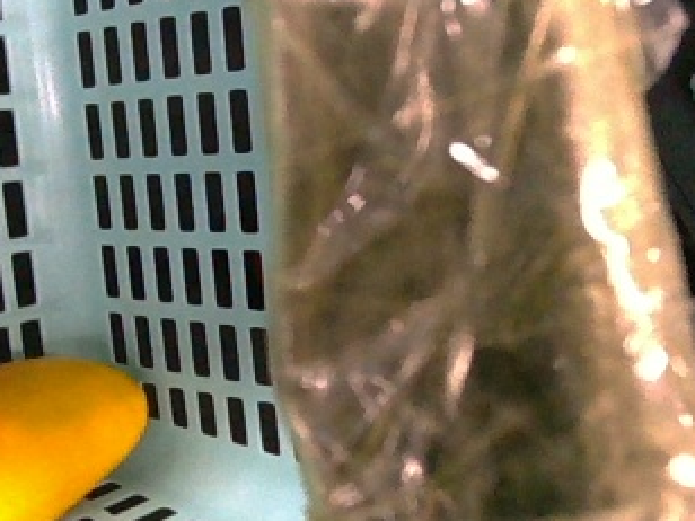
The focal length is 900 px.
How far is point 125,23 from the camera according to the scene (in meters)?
0.31

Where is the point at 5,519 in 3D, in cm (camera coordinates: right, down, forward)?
(-10.6, 8.1, 27.8)

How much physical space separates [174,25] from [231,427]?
14.0 centimetres

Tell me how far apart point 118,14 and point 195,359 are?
12.4 centimetres

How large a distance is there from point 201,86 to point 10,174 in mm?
87

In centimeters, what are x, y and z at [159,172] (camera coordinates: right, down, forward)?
(-6.6, -3.1, 31.4)

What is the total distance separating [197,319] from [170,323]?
0.63 inches

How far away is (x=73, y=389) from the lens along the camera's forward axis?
0.999 ft

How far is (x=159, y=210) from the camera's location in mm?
317

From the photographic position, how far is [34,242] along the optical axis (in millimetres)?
333

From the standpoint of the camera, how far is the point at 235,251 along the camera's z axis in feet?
0.98

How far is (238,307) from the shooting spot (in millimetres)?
304

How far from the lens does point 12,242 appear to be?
32.8 cm

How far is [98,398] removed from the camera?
0.31 m

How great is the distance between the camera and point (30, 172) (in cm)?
33.1

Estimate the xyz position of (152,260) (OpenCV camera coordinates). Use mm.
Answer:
(-71, 0, 325)

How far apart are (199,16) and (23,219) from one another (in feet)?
0.34
